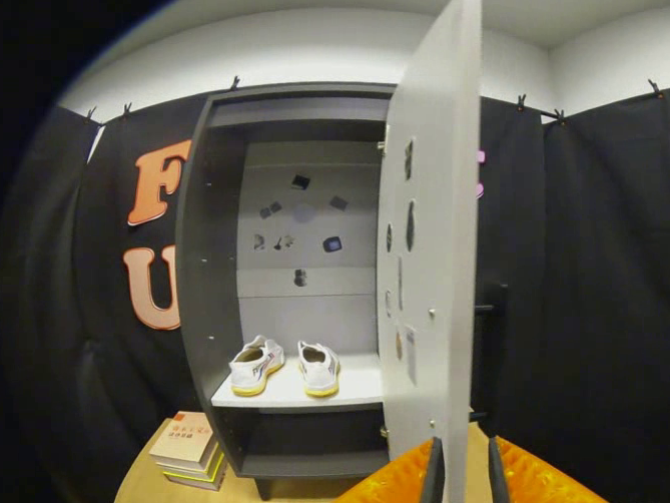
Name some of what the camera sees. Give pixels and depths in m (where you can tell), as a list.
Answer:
- shoe cabinet [210, 263]: 0.666 m
- shoes [318, 372]: 0.550 m
- cabinet door [428, 263]

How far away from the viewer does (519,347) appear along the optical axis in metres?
1.05

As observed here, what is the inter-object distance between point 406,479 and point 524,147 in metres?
1.38

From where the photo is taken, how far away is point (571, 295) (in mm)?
967

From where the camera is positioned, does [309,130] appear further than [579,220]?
No

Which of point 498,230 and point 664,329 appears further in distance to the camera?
point 498,230

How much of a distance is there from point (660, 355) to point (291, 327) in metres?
1.09

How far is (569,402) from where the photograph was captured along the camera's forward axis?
2.866 ft

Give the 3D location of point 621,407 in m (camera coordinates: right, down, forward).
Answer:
(0.902, 0.579, 0.645)

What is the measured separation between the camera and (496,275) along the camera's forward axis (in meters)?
1.07

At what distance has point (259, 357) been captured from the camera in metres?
0.64

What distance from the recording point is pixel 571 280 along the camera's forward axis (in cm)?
97.6

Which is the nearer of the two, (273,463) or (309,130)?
(273,463)

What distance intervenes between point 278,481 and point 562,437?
1.10 meters

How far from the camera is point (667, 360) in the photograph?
529mm

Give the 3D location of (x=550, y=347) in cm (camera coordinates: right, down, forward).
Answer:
(81.9, 41.8, 101.6)

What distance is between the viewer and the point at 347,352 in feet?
2.69

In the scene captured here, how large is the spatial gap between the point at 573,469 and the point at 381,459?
0.97 metres
